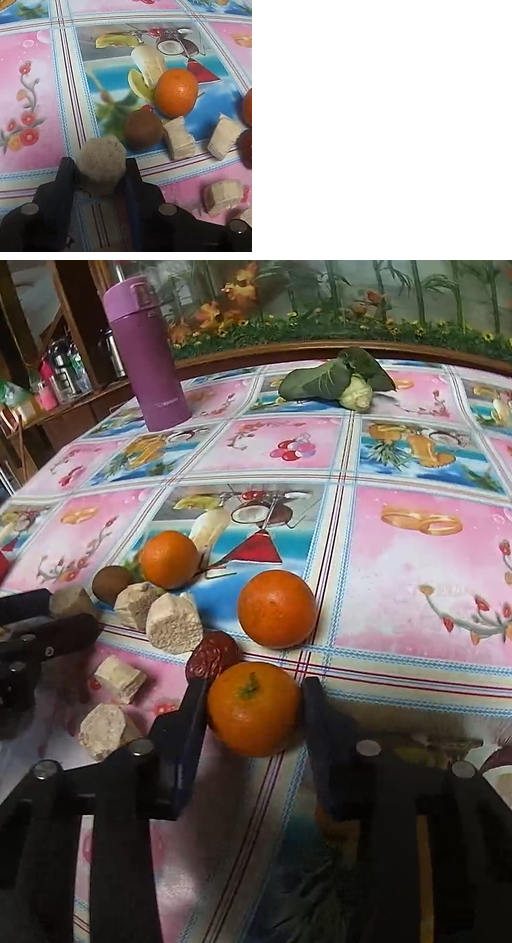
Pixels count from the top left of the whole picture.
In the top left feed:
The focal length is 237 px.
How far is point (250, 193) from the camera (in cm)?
12.2
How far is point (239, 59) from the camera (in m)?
0.200
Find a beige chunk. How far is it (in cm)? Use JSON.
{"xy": [99, 169], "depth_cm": 10.7}
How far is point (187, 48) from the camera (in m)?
0.201
